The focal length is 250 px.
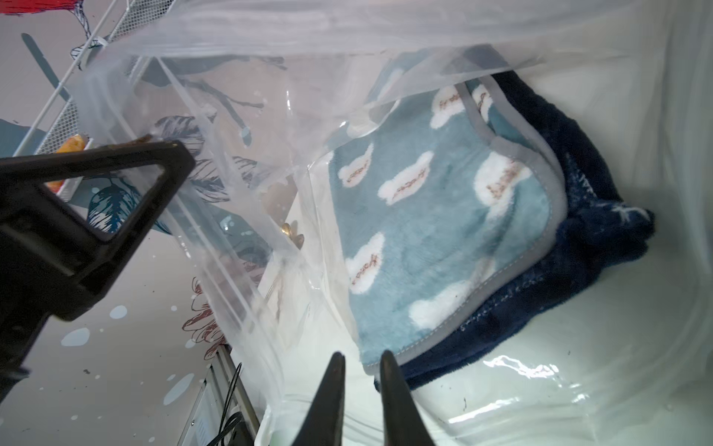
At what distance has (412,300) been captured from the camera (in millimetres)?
214

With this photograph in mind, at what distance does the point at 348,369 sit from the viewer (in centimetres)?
28.8

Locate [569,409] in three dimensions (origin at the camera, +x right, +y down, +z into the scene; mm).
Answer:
(134, 111, 157)

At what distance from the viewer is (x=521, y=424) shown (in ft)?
0.56

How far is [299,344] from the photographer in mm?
372

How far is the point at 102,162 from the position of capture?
11.5 cm

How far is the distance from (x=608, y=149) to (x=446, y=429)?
0.24 m

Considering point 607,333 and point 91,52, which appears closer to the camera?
point 607,333

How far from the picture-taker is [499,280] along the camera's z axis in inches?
7.28

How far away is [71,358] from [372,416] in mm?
543

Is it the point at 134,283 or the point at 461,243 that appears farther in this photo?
the point at 134,283

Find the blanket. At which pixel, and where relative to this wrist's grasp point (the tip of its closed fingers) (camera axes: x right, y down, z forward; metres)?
[444, 216], offset (0.074, -0.054, 0.120)

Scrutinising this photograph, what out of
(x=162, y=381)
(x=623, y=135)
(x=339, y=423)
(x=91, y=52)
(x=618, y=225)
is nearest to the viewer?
(x=339, y=423)

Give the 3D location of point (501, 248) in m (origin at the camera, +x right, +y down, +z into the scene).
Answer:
(0.107, 0.019, 0.186)

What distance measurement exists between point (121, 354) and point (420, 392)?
565 millimetres

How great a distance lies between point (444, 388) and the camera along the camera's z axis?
0.692ft

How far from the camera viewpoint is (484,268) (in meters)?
0.19

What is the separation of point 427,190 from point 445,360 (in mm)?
137
